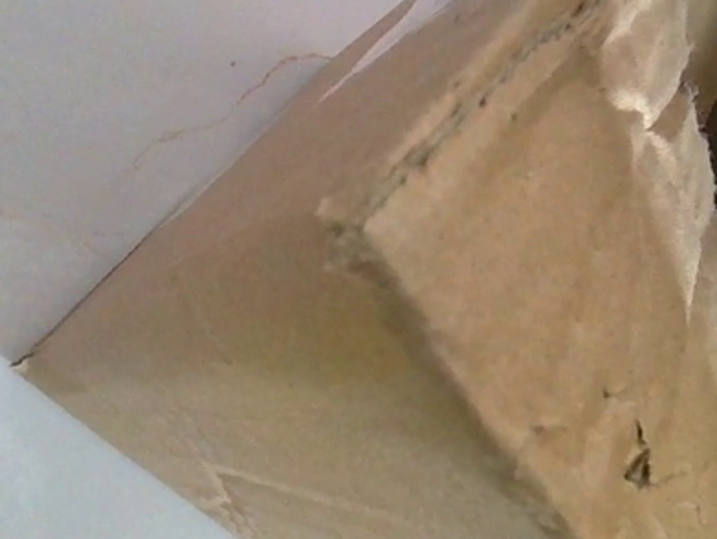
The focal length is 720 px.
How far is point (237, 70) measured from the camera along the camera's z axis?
22.4 centimetres

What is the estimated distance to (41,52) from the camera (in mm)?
197

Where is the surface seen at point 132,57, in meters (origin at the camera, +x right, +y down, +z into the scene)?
(-0.061, -0.058, 0.209)

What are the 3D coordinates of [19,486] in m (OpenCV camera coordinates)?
(-0.080, 0.052, 0.175)

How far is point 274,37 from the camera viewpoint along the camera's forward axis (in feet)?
0.762

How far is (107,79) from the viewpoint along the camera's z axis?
20.4cm

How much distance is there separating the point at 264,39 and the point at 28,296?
0.340 feet

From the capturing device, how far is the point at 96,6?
0.206 meters

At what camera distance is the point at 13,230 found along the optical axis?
7.32 inches

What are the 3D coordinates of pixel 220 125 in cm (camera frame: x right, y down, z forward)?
(-3.9, -4.1, 21.8)

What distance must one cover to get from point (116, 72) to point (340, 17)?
0.078 metres

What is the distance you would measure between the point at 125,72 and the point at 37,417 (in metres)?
0.094

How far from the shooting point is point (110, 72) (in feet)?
0.672

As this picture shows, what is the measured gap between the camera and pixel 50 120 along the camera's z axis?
0.195m

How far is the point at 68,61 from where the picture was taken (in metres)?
0.200
